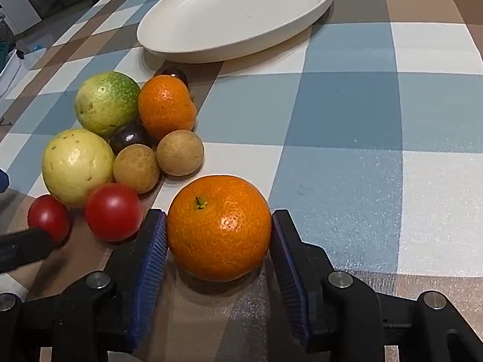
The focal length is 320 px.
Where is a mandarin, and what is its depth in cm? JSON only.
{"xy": [219, 228], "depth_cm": 10.9}
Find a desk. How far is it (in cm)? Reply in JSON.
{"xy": [439, 117], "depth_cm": 15.2}
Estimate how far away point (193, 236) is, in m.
0.110
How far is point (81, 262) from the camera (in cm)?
17.4
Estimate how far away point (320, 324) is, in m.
0.065
